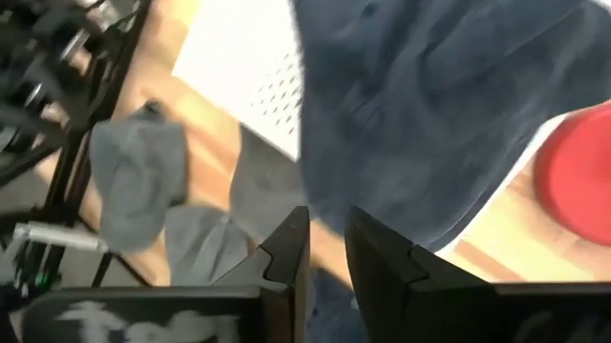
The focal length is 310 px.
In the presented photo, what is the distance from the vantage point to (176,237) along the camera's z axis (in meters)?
0.503

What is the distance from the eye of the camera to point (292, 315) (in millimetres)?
60

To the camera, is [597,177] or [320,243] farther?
[320,243]

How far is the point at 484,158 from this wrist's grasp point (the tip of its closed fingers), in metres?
0.136

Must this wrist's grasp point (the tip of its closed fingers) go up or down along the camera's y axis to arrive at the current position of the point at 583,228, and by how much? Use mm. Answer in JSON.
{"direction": "down", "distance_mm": 41}

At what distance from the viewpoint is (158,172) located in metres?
0.492

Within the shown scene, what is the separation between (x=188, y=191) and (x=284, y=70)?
1.107 feet

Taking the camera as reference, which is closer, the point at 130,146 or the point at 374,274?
the point at 374,274

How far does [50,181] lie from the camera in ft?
2.184

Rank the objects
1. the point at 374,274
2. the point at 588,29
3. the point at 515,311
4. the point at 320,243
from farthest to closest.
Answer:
the point at 320,243, the point at 588,29, the point at 374,274, the point at 515,311

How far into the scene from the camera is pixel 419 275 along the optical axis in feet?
0.203

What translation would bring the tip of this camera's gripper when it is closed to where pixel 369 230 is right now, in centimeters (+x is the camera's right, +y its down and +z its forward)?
(0.8, -0.2, -2.3)

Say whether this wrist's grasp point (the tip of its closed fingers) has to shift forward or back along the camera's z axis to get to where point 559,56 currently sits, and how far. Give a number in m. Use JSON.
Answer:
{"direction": "forward", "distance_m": 0.067}

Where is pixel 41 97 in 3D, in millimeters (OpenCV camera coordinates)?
(-296, -83, 345)

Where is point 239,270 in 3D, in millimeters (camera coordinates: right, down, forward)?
(-13, 20, 63)

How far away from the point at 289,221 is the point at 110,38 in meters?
0.599

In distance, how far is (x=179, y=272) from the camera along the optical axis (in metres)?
0.501

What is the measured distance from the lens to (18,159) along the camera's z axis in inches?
20.29

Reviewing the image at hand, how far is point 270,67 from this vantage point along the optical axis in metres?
0.296

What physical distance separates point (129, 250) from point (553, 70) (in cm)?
65.0

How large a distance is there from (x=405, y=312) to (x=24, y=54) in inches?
17.36

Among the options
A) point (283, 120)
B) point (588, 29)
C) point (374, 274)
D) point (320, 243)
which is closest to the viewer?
point (374, 274)

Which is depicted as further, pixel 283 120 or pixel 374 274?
pixel 283 120

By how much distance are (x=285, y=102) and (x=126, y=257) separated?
20.91 inches

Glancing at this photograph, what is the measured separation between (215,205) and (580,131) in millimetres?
491

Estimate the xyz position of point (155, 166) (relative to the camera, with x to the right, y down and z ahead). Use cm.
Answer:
(-23.7, -0.8, 48.9)

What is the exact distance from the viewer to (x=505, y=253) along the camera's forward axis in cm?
37.6
